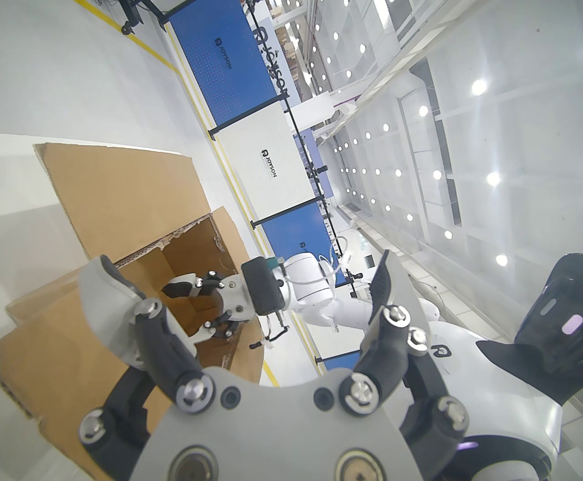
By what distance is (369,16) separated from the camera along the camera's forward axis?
455.6 cm

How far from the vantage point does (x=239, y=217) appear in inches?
121.42

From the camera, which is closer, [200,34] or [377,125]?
[200,34]

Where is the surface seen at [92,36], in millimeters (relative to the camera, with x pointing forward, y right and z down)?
(1339, -1297, -1449)

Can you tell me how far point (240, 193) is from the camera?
3161mm

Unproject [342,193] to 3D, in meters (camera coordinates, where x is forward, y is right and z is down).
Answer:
(7.874, 2.317, -1.832)

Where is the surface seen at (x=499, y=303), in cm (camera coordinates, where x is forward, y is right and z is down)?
(454.8, 493.1, 130.5)

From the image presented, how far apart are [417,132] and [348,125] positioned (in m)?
2.718

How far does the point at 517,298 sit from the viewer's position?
14.246ft

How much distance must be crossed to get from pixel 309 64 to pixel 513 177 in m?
6.536

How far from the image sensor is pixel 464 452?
284mm

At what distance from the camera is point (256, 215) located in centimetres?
328.8

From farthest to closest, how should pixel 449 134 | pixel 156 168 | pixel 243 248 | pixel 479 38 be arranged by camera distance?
pixel 449 134, pixel 479 38, pixel 243 248, pixel 156 168

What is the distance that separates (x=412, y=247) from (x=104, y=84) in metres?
7.826

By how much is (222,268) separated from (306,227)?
9.082ft

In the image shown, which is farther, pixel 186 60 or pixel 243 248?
pixel 186 60

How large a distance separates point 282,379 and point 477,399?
2.507 m

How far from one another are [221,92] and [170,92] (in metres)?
0.742

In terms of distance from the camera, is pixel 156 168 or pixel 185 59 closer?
pixel 156 168

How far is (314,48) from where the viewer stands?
21.920ft

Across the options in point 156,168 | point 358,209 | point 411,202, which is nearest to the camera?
point 156,168

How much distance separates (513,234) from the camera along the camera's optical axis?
4.068 metres

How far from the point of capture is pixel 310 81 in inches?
277.09
